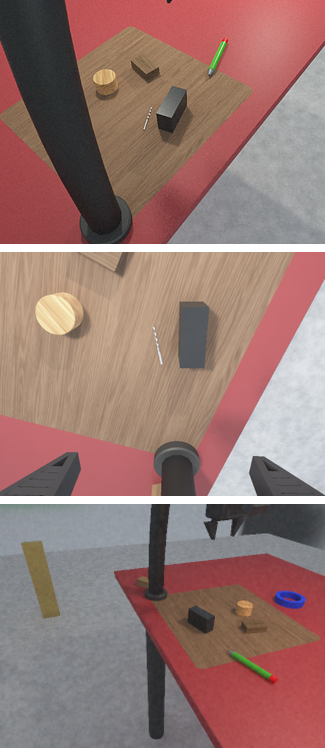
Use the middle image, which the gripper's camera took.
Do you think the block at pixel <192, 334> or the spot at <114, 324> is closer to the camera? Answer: The block at pixel <192, 334>.
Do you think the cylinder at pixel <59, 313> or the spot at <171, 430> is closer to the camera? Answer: The cylinder at pixel <59, 313>.
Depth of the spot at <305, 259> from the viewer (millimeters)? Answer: 302 mm.
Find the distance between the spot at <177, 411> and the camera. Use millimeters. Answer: 408 mm.
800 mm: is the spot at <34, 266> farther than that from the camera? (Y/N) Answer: N.
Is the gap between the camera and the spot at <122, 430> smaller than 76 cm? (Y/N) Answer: Y.
